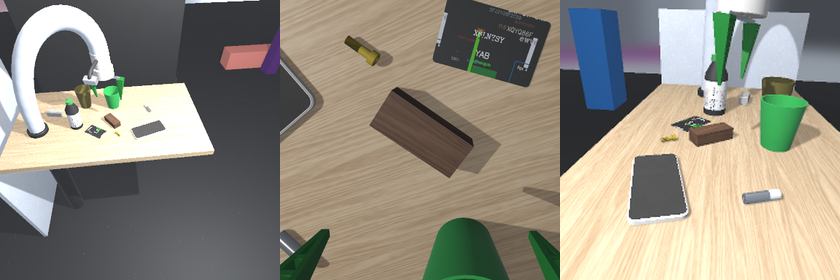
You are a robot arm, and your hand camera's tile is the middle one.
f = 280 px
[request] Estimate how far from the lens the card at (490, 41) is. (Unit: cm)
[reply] Depth: 23.1 centimetres.
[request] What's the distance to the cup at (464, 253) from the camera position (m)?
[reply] 0.221 metres from the camera.
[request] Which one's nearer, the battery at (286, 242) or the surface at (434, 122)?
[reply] The surface at (434, 122) is nearer.
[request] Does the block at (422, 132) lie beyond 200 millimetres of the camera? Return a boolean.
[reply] True
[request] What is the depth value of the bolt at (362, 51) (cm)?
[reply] It's 23.7 centimetres away.
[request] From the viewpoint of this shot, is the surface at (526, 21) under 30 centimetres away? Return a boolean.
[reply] True
